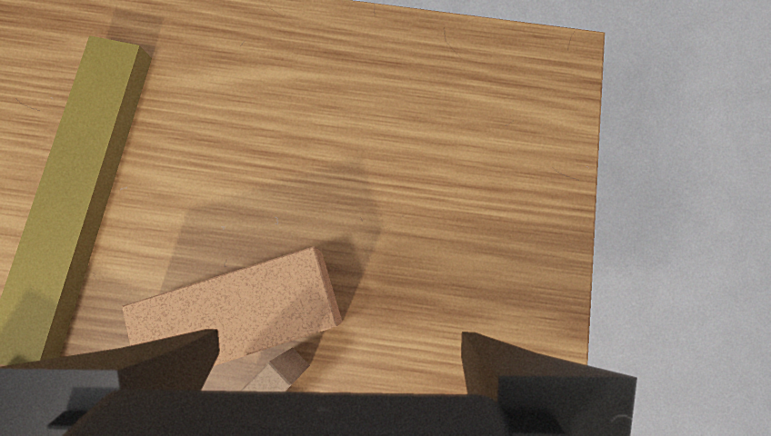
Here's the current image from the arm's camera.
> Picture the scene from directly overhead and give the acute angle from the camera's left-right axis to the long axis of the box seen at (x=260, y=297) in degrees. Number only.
18
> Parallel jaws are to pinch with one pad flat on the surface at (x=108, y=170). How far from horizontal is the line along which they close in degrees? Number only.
0
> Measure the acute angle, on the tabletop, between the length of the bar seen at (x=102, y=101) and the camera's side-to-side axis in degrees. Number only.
79
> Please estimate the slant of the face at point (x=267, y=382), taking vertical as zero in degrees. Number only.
90
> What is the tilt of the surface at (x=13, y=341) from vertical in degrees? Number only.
90
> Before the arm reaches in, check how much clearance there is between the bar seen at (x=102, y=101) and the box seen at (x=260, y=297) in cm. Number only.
4
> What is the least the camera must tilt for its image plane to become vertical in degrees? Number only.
80
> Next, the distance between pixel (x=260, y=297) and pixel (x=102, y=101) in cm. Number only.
15
